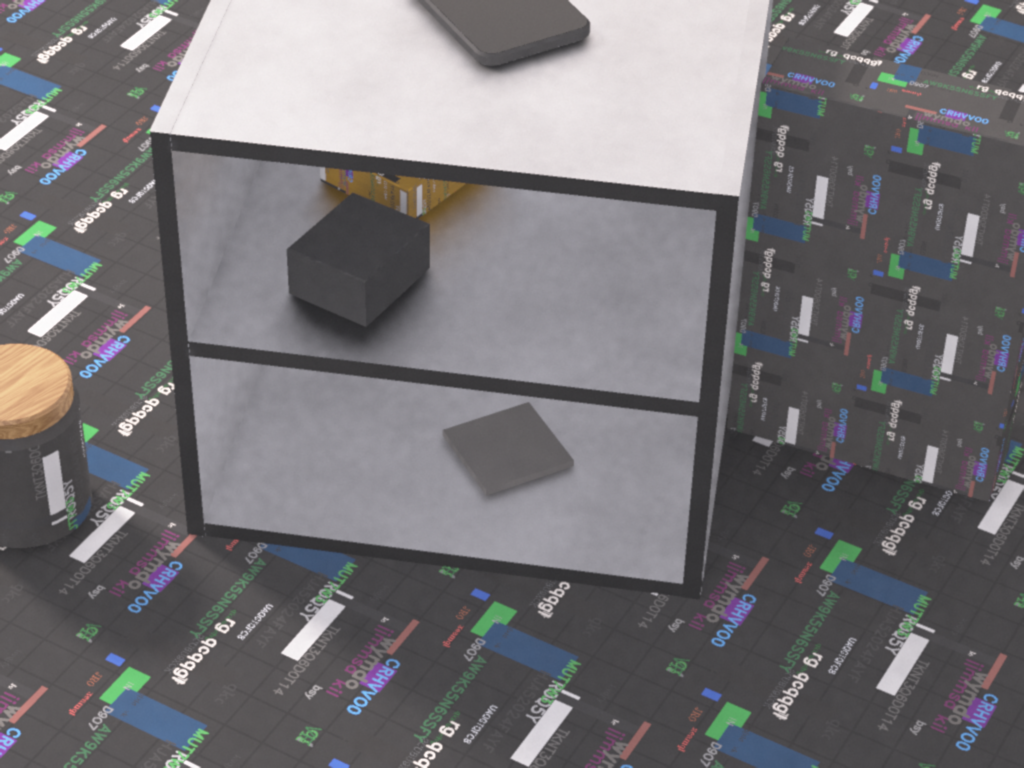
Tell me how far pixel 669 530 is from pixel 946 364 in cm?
19.9

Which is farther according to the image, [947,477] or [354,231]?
[947,477]

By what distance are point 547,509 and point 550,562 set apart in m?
0.05

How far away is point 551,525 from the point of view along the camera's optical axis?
155.3 centimetres

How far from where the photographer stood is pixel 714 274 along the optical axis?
4.458 feet

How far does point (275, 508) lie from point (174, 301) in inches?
7.24

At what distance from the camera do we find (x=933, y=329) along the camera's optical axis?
5.001 ft

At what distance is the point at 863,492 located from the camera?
1.60 meters

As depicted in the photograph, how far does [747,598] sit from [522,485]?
0.16 meters

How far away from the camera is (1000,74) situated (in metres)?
1.96

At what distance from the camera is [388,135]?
1.36 meters

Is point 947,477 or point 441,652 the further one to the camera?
point 947,477

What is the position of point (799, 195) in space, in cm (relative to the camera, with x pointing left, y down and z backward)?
(-17.3, -11.3, -150.1)

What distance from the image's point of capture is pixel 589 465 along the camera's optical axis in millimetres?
1595

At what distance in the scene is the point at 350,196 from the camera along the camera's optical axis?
1.50 m

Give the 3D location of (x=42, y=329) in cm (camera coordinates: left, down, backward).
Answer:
(32.1, -3.7, -170.5)
